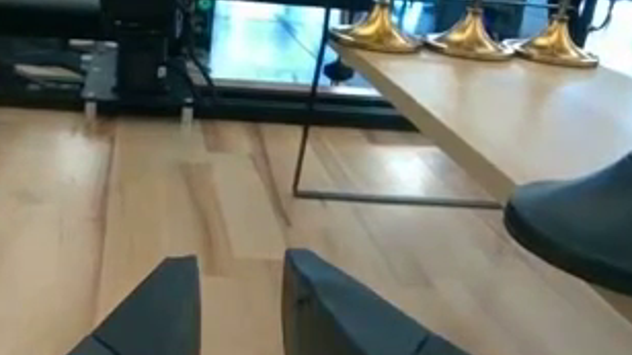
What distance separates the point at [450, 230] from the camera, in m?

0.575

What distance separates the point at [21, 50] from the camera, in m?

0.954

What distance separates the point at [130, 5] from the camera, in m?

0.668

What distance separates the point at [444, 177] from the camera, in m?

0.683

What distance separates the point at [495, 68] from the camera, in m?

0.487

